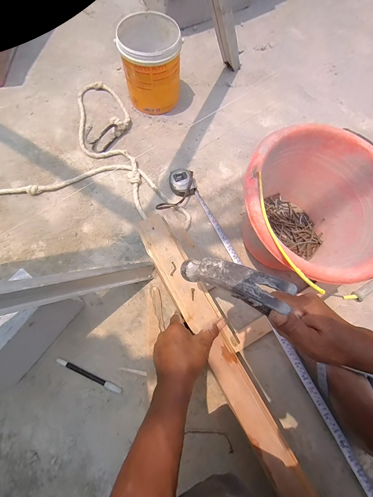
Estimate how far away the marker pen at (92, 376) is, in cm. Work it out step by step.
Edge pixels: (56, 360), (122, 392)
Actual size across the view ≈ 14.7 cm
Apparent size = √((122 − 56)² + (392 − 360)²) = 73 px
Focal length ≈ 240 px
Distance = focal length × actual size / apparent size = 240 × 14.7 / 73 = 48.3 cm
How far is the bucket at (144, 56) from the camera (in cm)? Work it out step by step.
Edge pixels: (141, 11), (168, 112)
Actual size across the view ≈ 27.8 cm
Apparent size = √((168 − 141)² + (112 − 11)²) = 105 px
Distance = focal length × actual size / apparent size = 240 × 27.8 / 105 = 63.5 cm
